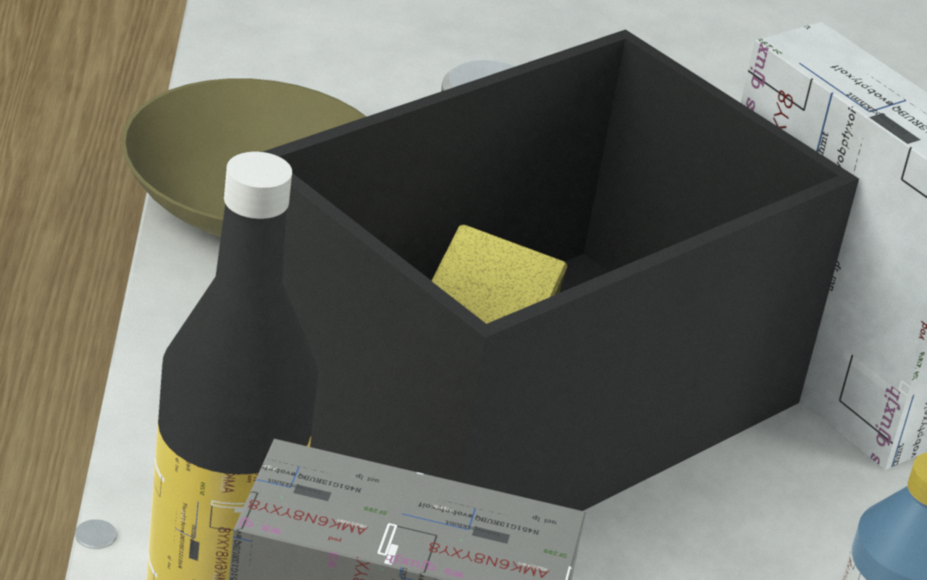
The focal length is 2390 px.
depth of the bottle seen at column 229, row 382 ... 1.13 meters.
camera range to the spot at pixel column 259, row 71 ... 1.76 meters.
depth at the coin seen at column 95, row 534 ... 1.33 meters.
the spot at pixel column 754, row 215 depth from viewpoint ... 1.37 meters.
